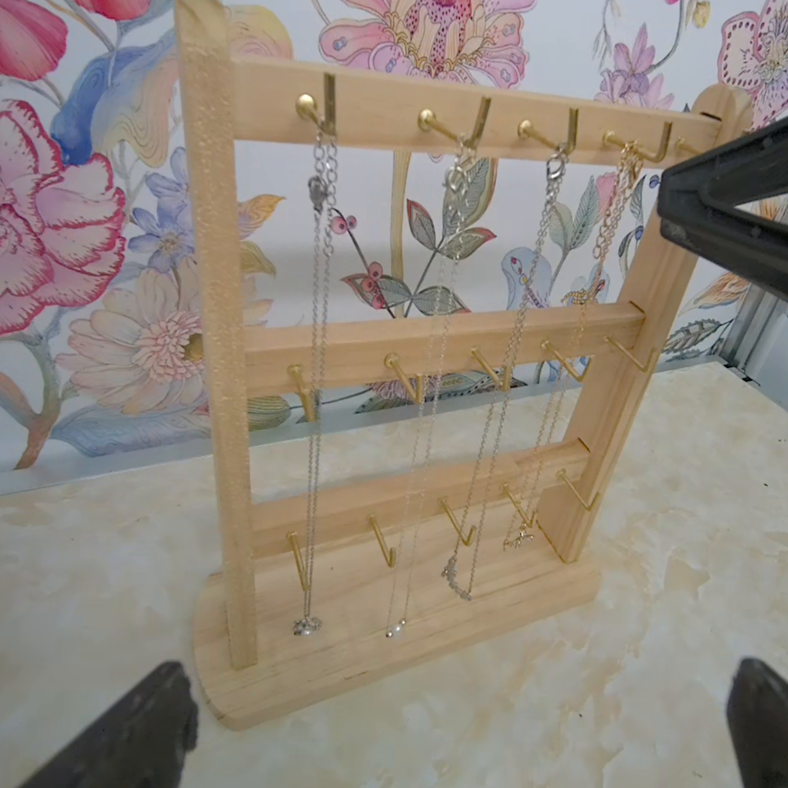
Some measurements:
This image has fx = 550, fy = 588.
Tell me whether the light jewelry display stand located at (217, 329) sits left of the fingers. Return a boolean. Answer: True
Up-down offset from the TCP line to the light jewelry display stand located at (217, 329), per the wrist camera? (in inches) Answer: Up: 0.8 inches.
How far off is the light jewelry display stand located at (217, 329) from whoever took this picture? (in inches) Answer: Approx. 7.3 inches.
